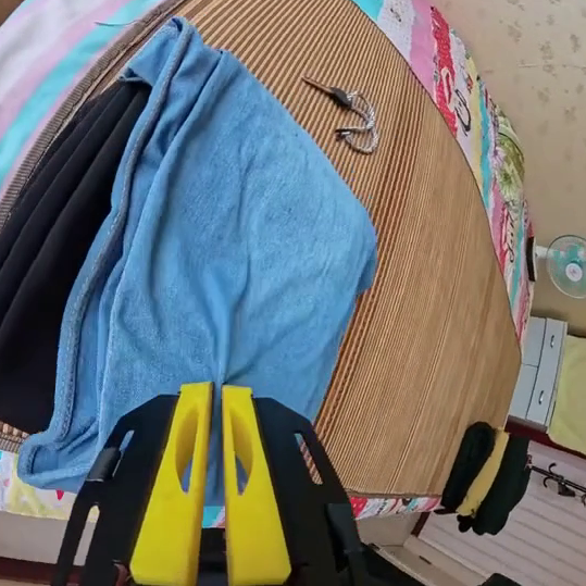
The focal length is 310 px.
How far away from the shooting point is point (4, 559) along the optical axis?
0.390 metres

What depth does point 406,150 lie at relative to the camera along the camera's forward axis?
53.6 centimetres

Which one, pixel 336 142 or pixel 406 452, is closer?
pixel 336 142

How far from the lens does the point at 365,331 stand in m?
0.454

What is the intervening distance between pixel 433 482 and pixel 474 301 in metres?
0.541

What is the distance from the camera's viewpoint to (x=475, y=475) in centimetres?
87.0

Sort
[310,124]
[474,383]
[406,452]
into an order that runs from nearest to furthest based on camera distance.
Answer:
1. [310,124]
2. [406,452]
3. [474,383]

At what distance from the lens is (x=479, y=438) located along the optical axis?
0.913m

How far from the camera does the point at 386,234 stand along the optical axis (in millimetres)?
481

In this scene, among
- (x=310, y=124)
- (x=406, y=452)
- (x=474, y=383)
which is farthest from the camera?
(x=474, y=383)

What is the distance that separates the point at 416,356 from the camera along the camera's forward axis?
567mm

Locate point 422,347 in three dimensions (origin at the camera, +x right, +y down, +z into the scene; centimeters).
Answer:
(25.5, 9.1, 58.1)

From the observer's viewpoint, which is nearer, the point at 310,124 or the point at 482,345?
the point at 310,124

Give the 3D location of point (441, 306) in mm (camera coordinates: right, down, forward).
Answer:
(318, 10, 637)

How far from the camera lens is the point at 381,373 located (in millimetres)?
487

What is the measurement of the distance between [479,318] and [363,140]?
72.9cm

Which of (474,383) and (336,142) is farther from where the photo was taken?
(474,383)

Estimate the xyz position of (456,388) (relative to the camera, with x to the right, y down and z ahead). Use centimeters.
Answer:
(47.3, 23.1, 79.6)

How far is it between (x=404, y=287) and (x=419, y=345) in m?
0.123

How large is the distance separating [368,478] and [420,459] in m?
0.252

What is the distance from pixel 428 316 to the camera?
1.945 feet

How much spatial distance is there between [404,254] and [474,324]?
0.515 meters

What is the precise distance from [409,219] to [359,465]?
42.9 centimetres
